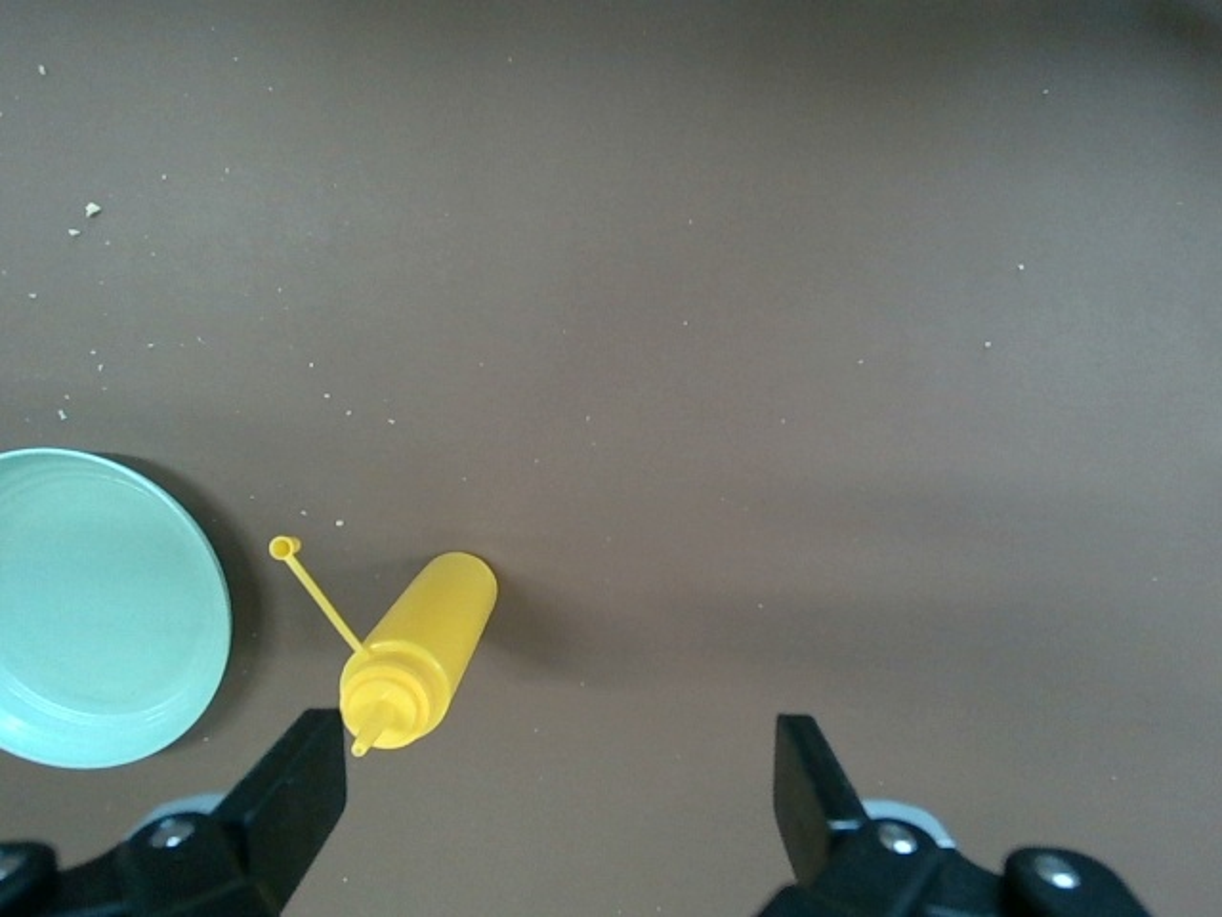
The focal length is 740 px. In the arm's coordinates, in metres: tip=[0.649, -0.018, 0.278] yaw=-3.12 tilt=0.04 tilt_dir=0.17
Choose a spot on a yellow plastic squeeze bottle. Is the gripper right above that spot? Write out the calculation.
Yellow plastic squeeze bottle: at (401, 677)
Where the gripper would land: (609, 506)
Error right in the image ≈ -0.079 m
Error up in the image ≈ -0.042 m
Image right, in the arm's axes = (cos(yaw), sin(yaw)) = (cos(-3.12), sin(-3.12)) = (-1.000, -0.022)
Image up, in the arm's axes = (-sin(yaw), cos(yaw)) = (0.022, -1.000)
Move = error right × image right + error up × image up = -0.079 × (-1.000, -0.022) + (-0.042) × (0.022, -1.000) = (0.078, 0.044) m
Target = tip + move = (0.649, -0.018) + (0.078, 0.044) = (0.727, 0.026) m
Length of the move = √(0.078² + 0.044²) = 0.090 m
Lined up (within 0.02 m)? 0.090 ≥ 0.02, so no
